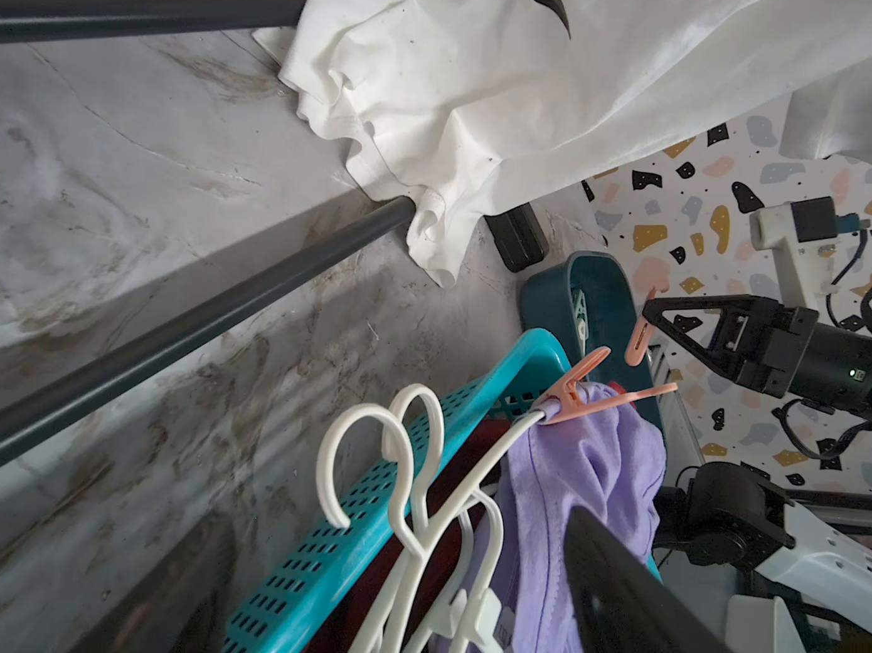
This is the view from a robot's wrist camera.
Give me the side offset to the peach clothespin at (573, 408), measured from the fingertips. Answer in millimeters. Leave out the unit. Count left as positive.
-98
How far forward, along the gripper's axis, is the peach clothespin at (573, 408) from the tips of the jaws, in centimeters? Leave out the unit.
12.3
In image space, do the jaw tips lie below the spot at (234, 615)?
no
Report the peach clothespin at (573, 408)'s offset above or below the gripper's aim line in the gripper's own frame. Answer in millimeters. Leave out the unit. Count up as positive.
-75
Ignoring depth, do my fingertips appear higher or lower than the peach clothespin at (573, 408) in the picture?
lower
